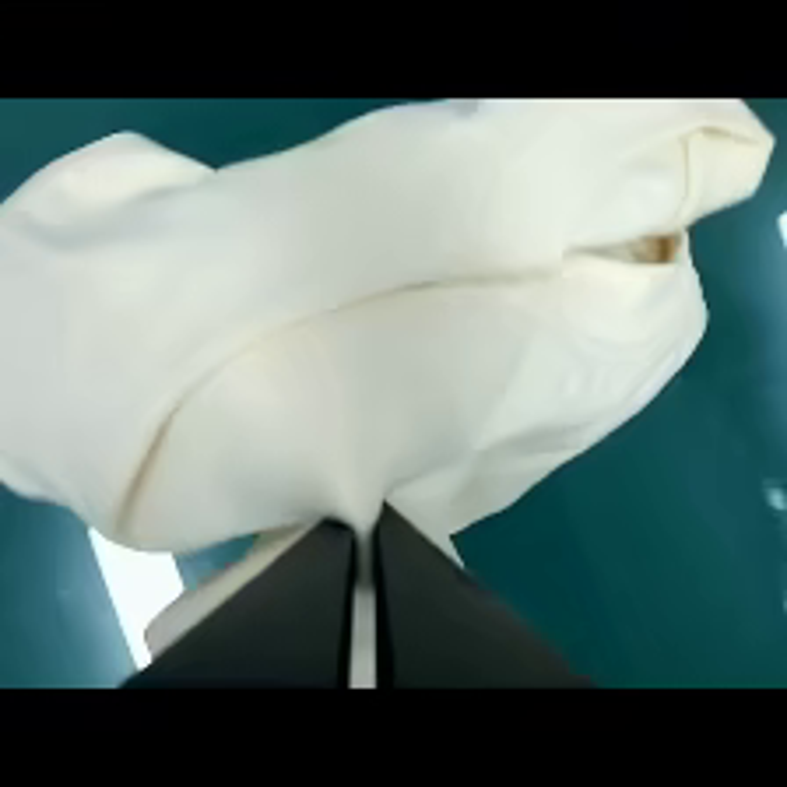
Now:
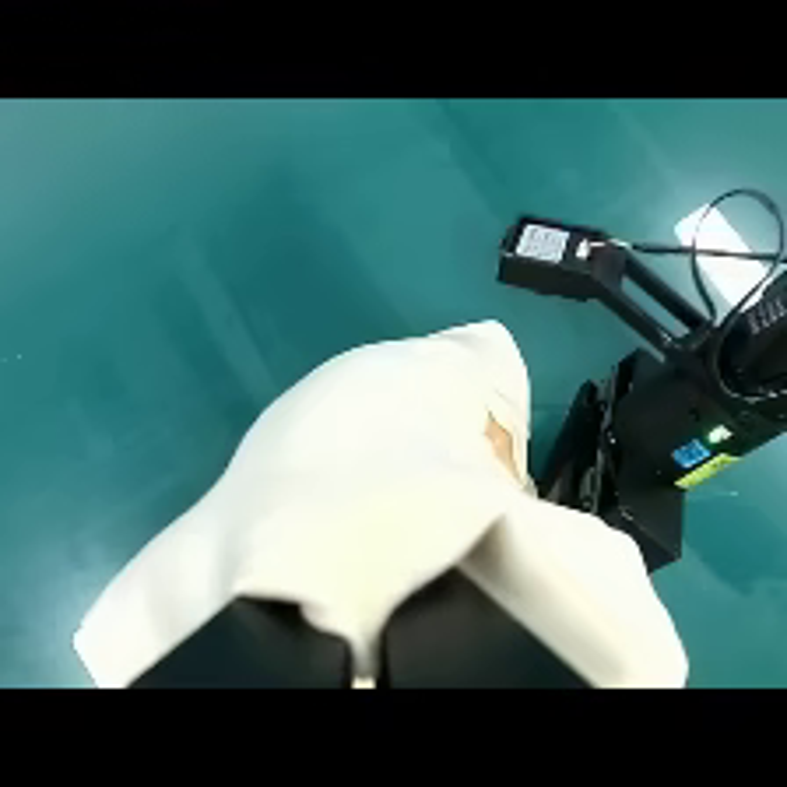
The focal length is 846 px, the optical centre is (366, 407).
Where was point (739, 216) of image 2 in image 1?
out of view
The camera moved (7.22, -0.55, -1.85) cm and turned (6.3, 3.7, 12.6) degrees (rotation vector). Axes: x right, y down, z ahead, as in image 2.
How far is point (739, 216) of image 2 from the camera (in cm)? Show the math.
Match in image 1: out of view, so can't triangulate
Estimated depth: about 63.0 cm
